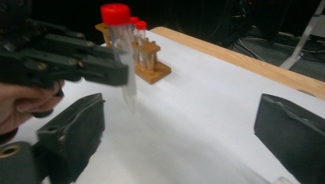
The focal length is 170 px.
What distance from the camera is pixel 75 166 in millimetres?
70

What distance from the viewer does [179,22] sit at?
1659 millimetres

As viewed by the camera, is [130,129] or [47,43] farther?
[130,129]

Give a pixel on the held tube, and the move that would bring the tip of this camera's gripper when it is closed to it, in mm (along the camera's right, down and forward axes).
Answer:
(123,58), offset (-44, -37, 38)

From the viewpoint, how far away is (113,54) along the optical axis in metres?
0.15

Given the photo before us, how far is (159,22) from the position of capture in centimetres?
161.6

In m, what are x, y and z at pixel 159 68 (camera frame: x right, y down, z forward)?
(-0.006, -0.057, 0.415)

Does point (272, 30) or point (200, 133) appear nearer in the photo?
point (200, 133)

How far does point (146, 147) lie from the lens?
0.27m

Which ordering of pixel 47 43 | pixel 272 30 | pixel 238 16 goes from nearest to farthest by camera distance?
pixel 47 43, pixel 272 30, pixel 238 16

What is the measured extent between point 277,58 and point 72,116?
6.059ft

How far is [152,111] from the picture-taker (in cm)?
33.0

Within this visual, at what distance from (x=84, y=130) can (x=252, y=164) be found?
0.25m

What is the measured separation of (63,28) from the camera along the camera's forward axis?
18.4 centimetres

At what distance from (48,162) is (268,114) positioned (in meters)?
0.09

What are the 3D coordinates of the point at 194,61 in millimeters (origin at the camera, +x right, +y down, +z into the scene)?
(89, -81, 453)

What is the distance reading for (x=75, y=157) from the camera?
0.07 metres

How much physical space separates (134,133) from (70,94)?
198 mm
